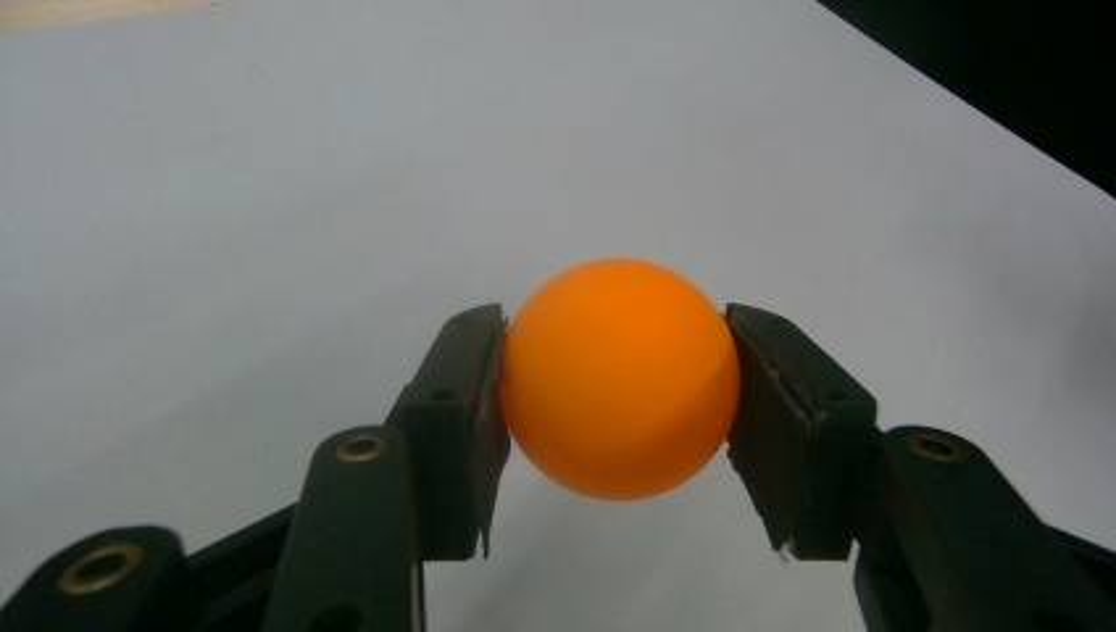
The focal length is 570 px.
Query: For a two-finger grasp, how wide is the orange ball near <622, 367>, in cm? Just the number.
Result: 3.5
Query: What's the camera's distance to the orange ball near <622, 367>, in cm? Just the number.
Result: 7.3
